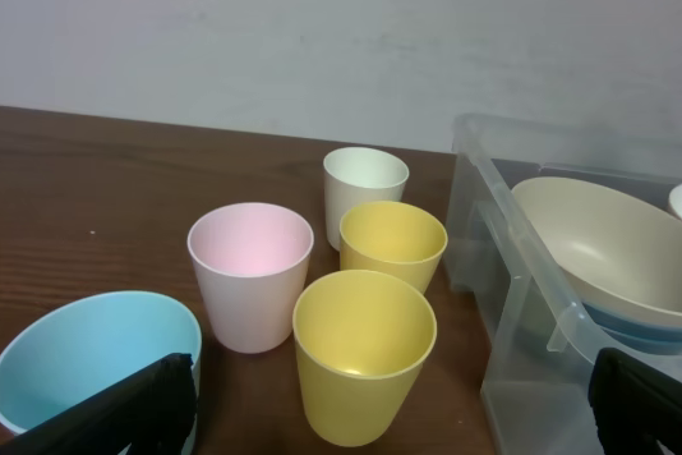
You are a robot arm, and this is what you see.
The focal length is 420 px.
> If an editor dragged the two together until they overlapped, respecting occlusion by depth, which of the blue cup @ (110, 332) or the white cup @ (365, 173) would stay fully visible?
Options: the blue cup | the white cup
the blue cup
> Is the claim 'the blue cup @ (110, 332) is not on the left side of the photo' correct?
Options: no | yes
no
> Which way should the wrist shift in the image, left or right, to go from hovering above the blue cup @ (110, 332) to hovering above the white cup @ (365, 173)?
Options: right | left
right
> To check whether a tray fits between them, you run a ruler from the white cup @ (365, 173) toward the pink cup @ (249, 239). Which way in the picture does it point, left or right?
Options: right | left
left
